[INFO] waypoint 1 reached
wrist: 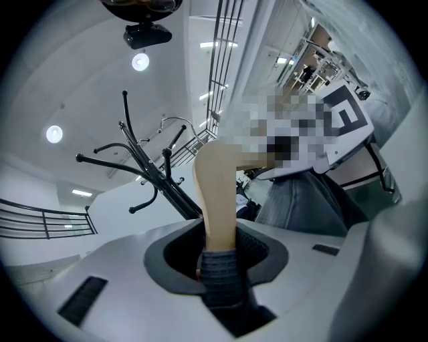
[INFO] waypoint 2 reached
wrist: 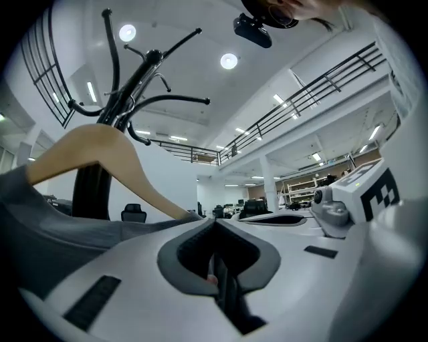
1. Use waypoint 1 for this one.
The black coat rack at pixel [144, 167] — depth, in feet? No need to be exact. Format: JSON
{"value_ft": 1}
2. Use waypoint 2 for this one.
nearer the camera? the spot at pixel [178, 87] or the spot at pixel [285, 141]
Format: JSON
{"value": "spot at pixel [285, 141]"}
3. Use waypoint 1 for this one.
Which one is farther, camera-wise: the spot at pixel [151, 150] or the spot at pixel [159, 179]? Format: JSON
{"value": "spot at pixel [151, 150]"}
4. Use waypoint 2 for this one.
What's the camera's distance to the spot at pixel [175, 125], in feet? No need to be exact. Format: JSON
{"value_ft": 18}
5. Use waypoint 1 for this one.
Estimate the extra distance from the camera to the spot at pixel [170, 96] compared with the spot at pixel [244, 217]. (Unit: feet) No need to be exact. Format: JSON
{"value_ft": 6}
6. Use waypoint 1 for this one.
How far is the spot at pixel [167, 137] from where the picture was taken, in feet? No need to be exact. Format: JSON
{"value_ft": 19}
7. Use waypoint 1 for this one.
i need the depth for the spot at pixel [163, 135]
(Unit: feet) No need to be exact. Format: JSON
{"value_ft": 17}
